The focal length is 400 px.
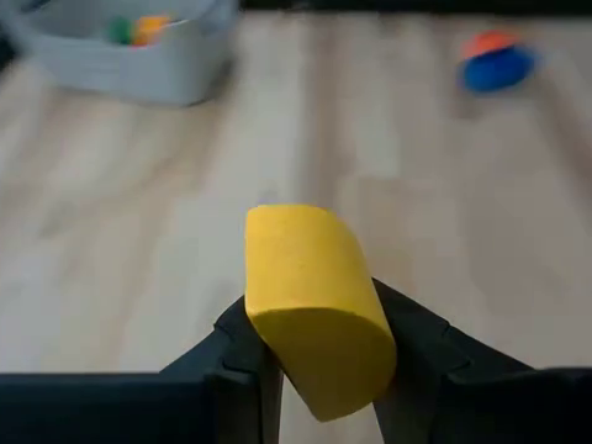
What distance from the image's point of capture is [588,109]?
1.271 ft

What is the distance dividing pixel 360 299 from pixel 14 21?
1.378ft

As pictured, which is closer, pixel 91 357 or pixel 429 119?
pixel 91 357

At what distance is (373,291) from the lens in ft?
0.269

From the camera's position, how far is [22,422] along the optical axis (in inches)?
1.39

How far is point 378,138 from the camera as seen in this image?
353 mm

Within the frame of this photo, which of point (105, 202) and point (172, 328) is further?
point (105, 202)

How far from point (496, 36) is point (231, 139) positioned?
0.991 ft

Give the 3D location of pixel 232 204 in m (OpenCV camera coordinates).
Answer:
(-0.048, -0.013, 0.300)

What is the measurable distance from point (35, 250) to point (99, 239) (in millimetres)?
44

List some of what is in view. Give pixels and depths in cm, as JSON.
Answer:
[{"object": "yellow block", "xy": [313, 307], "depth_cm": 7.0}]

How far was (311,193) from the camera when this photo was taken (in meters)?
0.310

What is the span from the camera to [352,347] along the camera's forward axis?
7.5 cm

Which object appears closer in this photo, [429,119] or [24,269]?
[24,269]

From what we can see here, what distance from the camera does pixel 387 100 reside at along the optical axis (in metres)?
0.390

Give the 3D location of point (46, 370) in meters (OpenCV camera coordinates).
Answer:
(-0.141, 0.084, 0.218)

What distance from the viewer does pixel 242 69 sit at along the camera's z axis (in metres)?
0.419

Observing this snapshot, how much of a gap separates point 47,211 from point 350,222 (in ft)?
0.743
